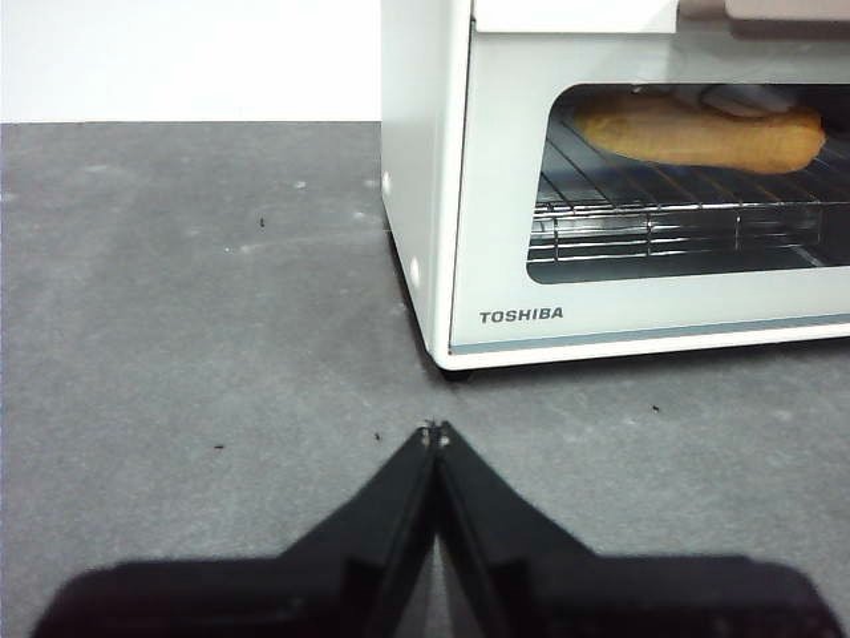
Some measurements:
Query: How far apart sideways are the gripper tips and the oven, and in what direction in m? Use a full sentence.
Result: Lining my fingers up with the oven takes a sideways move of 0.02 m right.
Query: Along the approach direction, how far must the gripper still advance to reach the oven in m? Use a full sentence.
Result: The axial distance from the jaws to the oven is 0.14 m.
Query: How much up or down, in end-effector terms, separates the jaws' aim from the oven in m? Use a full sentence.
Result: Looking through the wrist camera, the vertical separation between the gripper's forward line and the oven is 0.03 m up.
